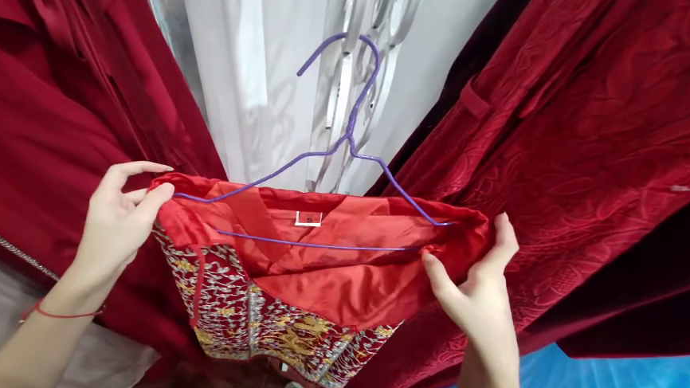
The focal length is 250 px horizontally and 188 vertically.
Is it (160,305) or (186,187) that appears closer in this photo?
(186,187)

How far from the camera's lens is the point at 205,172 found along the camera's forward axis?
0.475 m

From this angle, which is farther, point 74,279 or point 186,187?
point 186,187

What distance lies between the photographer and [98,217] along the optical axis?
16.7 centimetres

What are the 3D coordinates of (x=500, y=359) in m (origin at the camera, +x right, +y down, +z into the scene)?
(0.128, 0.186, 0.226)

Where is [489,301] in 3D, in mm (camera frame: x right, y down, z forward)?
(125, 127, 243)

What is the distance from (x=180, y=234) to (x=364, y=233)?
214 mm

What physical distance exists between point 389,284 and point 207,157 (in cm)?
44.8

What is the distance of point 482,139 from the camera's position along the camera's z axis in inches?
12.48

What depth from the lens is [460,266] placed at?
0.281 m

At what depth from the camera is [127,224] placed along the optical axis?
0.174 m

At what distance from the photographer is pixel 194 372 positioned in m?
0.903

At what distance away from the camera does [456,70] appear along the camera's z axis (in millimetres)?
481

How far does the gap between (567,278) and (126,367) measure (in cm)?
100.4

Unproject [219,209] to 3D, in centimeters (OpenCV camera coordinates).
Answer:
(-14.3, 2.3, 26.5)

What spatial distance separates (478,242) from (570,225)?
75 mm

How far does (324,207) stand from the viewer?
0.919ft

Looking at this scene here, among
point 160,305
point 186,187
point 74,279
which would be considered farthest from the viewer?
point 160,305

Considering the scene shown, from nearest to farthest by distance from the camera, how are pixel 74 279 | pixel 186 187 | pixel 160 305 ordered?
pixel 74 279, pixel 186 187, pixel 160 305

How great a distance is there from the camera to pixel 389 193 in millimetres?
554

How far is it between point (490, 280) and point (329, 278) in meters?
0.174

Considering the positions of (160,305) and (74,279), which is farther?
(160,305)

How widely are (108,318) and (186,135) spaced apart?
0.592 meters
